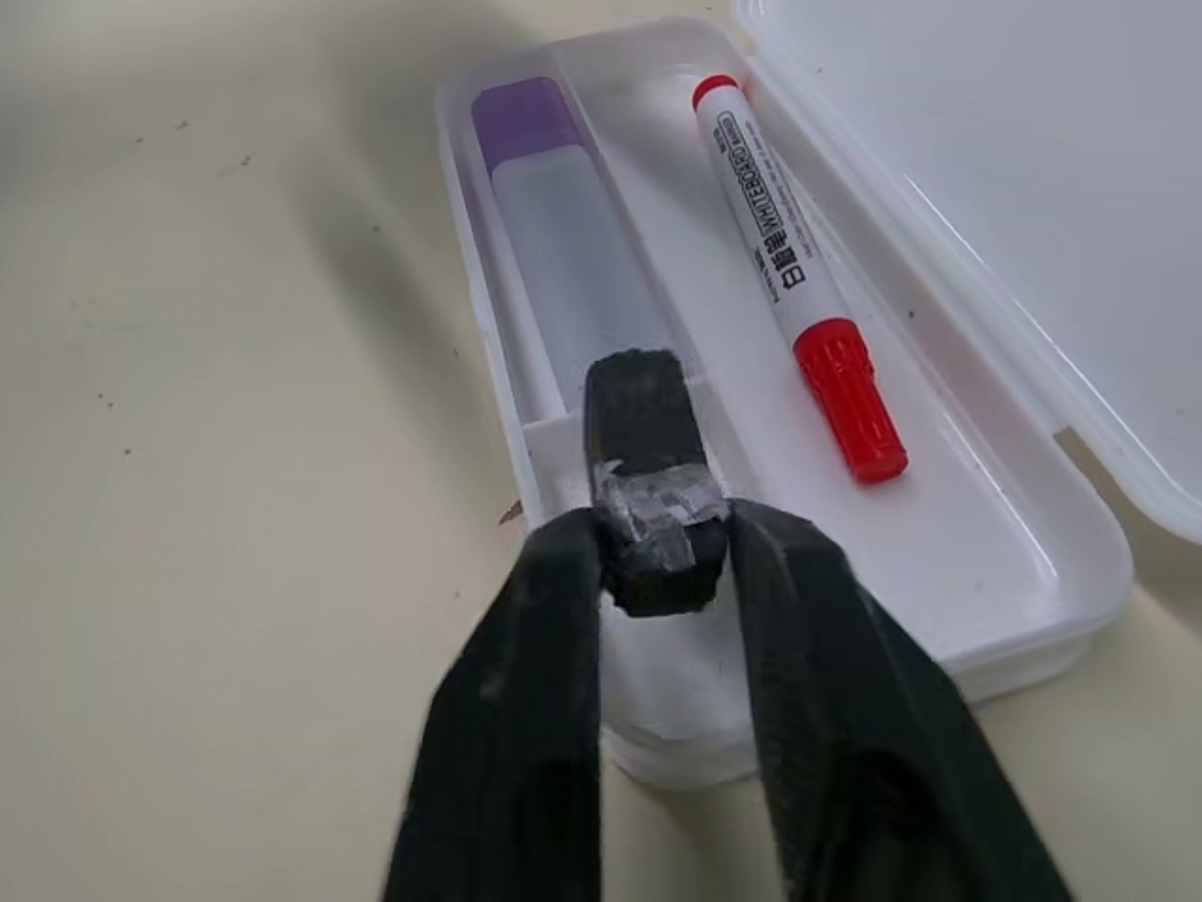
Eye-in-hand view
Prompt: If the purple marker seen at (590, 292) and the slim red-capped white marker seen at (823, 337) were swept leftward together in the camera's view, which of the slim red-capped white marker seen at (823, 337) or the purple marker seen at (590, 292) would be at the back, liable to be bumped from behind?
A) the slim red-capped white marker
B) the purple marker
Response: A)

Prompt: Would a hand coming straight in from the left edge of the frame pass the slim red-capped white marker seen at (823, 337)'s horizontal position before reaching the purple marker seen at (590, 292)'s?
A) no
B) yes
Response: A)

